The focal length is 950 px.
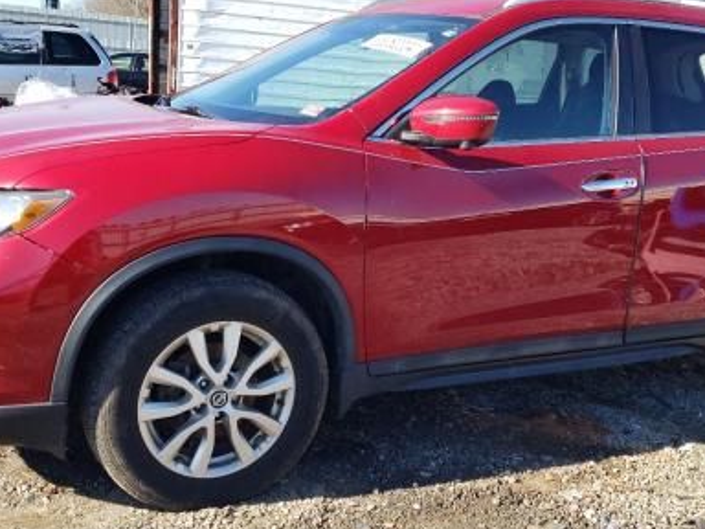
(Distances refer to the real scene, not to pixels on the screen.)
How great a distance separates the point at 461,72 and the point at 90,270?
1520 mm

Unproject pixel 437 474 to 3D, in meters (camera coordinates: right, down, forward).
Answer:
(0.32, 0.79, 3.54)

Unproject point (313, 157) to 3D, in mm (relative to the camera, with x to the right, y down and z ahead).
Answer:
(-130, -355, 3129)

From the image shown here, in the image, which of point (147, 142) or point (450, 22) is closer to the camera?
point (147, 142)

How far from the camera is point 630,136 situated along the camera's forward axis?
376cm

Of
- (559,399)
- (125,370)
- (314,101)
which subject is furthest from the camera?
(559,399)

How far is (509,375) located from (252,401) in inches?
41.3

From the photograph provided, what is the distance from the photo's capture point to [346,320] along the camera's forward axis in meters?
3.23

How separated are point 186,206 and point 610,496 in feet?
6.15

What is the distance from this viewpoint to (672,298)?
3929 mm

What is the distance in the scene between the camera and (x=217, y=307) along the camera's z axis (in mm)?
2985

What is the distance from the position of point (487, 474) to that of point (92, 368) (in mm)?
1530

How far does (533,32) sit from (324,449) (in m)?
1.82

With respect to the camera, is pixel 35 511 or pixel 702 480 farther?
pixel 702 480

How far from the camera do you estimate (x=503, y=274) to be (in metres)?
3.47

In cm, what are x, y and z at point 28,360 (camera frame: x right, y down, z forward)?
(-96, 28, 282)

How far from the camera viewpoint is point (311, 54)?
404 cm

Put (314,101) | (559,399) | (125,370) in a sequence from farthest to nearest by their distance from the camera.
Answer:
(559,399)
(314,101)
(125,370)

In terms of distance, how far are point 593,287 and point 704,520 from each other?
0.95 metres

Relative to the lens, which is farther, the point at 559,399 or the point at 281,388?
the point at 559,399

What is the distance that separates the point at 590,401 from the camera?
4407mm

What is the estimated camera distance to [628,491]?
11.6 feet

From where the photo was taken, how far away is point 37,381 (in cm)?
285
